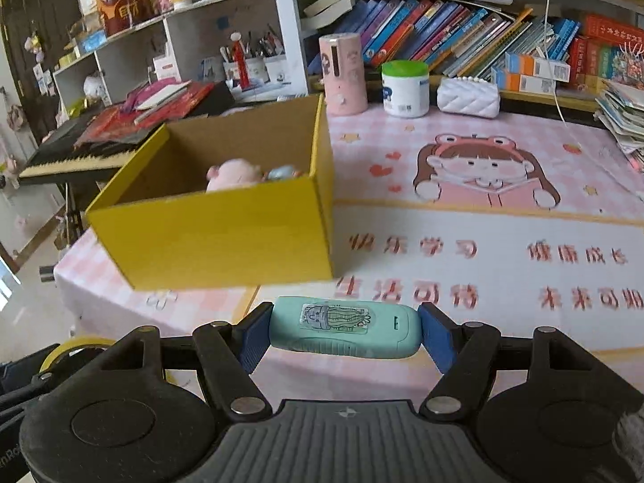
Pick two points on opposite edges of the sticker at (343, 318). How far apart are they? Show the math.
True size ~ 2.6 cm
Endpoints: (300, 314), (370, 321)
Size in the image = sqrt((370 - 300)**2 + (321 - 314)**2) = 70 px
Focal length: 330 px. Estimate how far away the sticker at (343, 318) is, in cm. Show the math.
Distance from the camera = focal length * true size / size in the image = 330 * 2.6 / 70 = 12.3 cm
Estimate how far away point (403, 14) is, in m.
0.627
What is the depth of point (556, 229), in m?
0.342
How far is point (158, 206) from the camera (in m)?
0.254
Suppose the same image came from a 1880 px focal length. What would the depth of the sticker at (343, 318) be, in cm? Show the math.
Distance from the camera = focal length * true size / size in the image = 1880 * 2.6 / 70 = 69.8 cm
